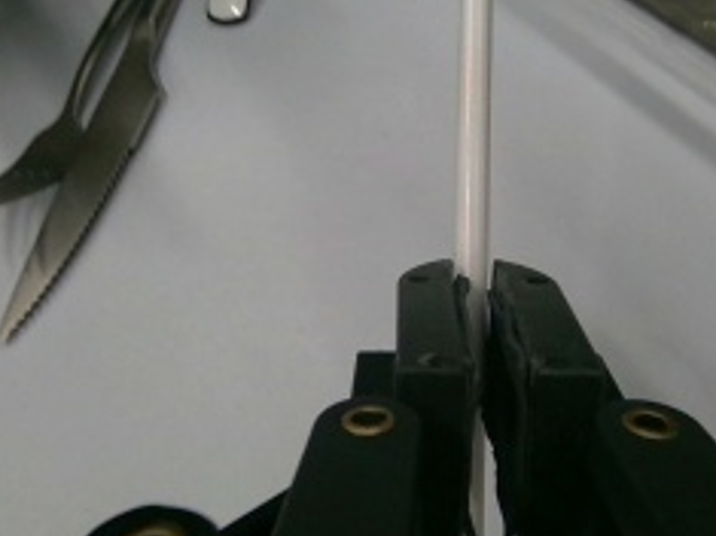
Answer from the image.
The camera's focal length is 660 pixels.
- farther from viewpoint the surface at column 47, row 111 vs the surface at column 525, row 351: the surface at column 47, row 111
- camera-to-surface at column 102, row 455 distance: 6.8 in
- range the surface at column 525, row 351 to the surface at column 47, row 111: 8.9 in
